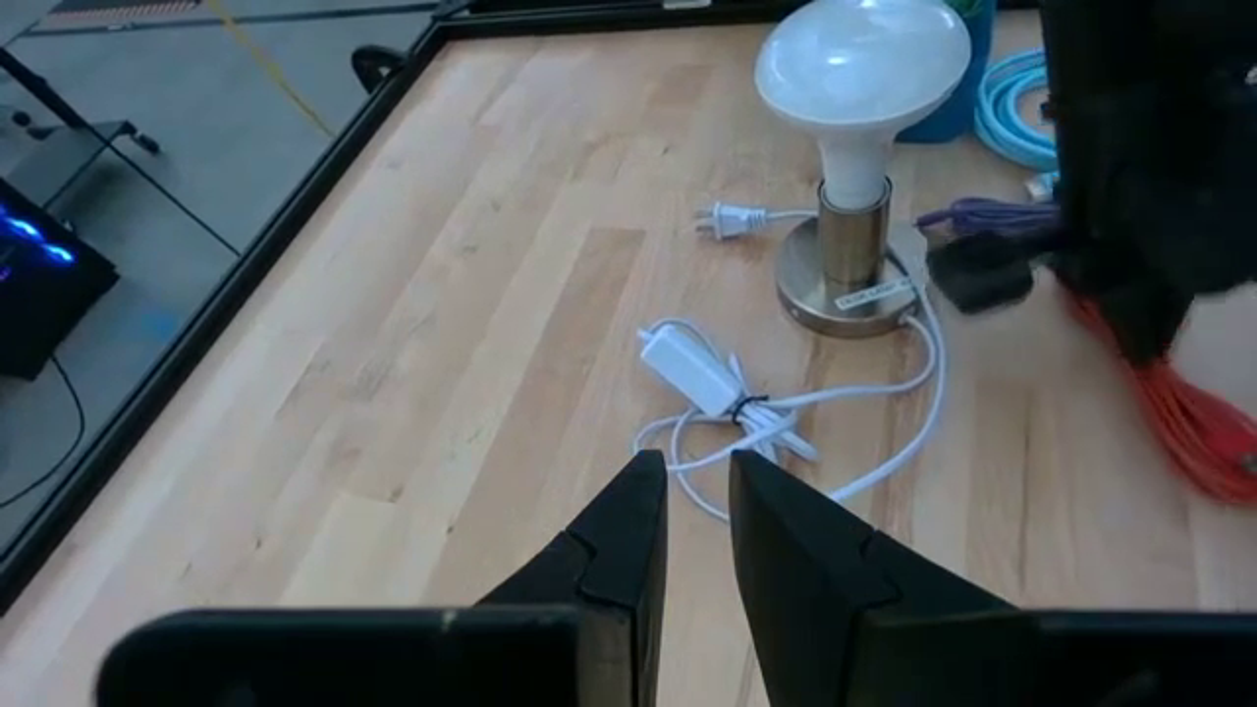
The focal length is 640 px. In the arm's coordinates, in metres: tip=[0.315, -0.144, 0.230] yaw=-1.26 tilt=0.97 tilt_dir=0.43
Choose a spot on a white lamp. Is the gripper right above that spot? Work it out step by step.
White lamp: pixel (855, 89)
Where the gripper would land: (743, 683)
Offset right in the image: about 0.075 m
Offset up in the image: about 0.210 m
Image right, in the arm's axes = (cos(yaw), sin(yaw)) = (cos(-1.26), sin(-1.26)) = (0.306, -0.952)
Image up, in the arm's axes = (-sin(yaw), cos(yaw)) = (0.952, 0.306)
Move = offset right * image right + offset up * image up = 0.075 * (0.306, -0.952) + 0.210 * (0.952, 0.306) = (0.223, -0.007) m
New position = tip + move = (0.315, -0.144) + (0.223, -0.007) = (0.538, -0.151) m
Distance to move = sqrt(0.223^2 + (-0.007)^2) = 0.223 m
Lined up (within 0.02 m)? 0.223 >= 0.02, so no
